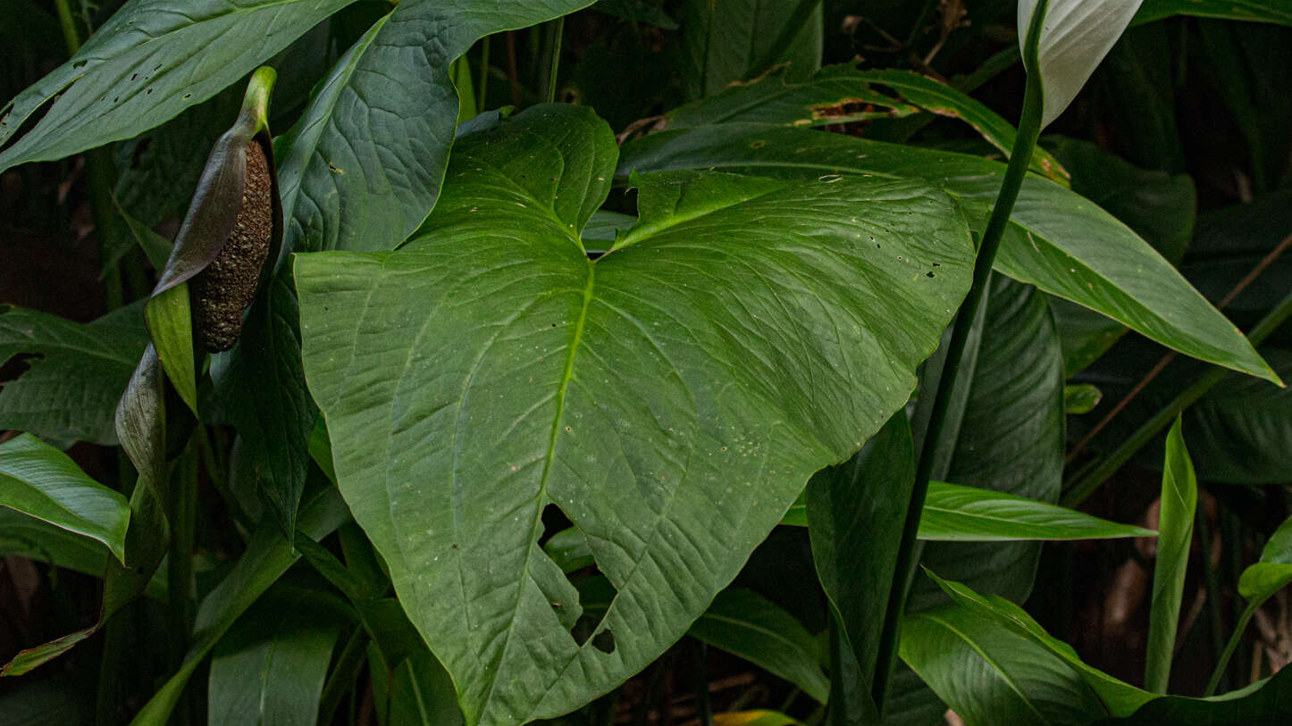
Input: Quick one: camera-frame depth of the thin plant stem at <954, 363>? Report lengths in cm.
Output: 59.8 centimeters
